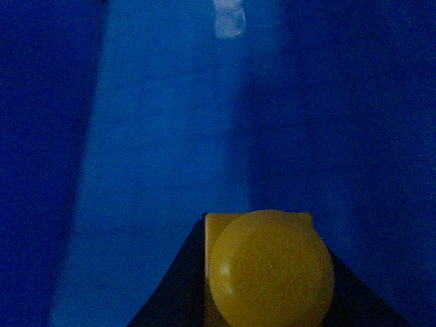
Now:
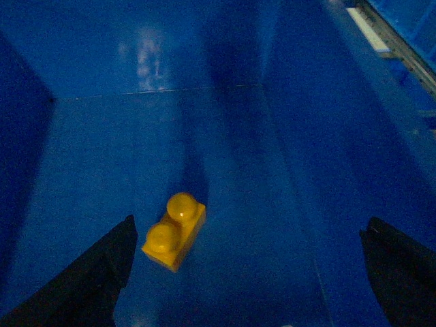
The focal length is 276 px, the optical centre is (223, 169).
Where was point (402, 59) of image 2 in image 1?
out of view
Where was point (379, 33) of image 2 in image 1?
out of view
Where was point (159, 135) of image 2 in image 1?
[251, 24]
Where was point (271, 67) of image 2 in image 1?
out of view
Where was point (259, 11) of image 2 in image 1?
out of view
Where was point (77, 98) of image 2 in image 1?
out of view
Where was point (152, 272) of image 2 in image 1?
hidden
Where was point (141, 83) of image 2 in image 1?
out of view
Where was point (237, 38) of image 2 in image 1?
out of view
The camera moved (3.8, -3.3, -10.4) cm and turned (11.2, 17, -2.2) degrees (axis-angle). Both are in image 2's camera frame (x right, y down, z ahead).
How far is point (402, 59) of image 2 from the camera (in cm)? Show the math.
Same point in image 1: out of view, so can't triangulate
Depth ~ 57.4 cm
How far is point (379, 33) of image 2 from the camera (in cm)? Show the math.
Same point in image 1: out of view, so can't triangulate
Depth ~ 64.9 cm
